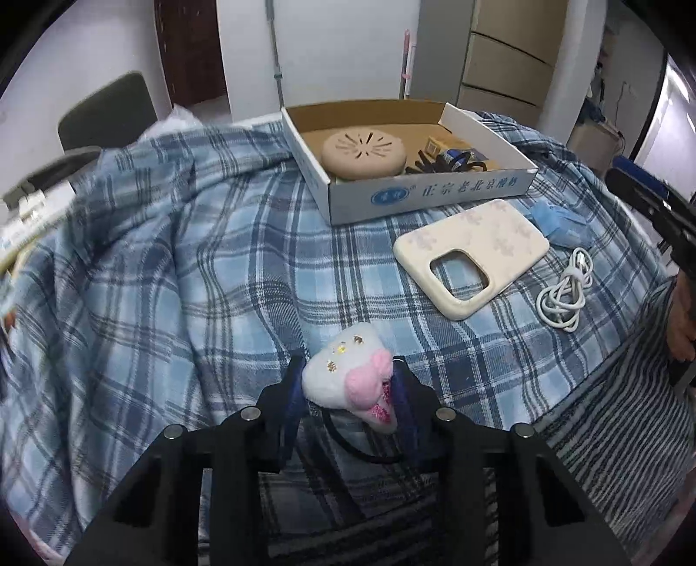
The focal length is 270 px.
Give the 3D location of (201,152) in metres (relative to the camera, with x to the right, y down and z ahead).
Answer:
(-0.147, -0.142, 0.212)

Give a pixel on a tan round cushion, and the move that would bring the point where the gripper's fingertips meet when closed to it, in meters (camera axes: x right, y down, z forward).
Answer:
(363, 155), offset (0.015, -0.161, 0.090)

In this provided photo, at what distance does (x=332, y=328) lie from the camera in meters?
0.15

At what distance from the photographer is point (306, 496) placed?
0.324 feet

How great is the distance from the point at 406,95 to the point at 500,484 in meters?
1.64

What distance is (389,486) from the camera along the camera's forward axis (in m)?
0.10

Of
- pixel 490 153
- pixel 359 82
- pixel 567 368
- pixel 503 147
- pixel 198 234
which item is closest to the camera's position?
pixel 567 368

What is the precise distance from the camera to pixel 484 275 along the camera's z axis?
7.02 inches

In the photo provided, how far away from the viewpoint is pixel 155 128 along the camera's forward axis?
0.22 meters

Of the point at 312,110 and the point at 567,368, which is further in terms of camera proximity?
the point at 312,110

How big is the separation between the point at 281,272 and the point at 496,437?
0.15 metres

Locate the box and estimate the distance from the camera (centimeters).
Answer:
(417, 194), 19.4 centimeters

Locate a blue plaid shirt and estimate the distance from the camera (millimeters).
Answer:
(173,261), 161 millimeters

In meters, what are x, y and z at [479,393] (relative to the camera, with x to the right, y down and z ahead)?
(0.075, 0.056, 0.131)

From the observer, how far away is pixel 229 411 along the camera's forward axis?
11.7 centimetres

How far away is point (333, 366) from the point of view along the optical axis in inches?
4.20

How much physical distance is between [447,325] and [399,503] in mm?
106

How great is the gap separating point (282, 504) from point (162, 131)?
1.221ft

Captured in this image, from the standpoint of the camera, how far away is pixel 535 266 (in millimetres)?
187

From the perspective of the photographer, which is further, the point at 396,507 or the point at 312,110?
the point at 312,110
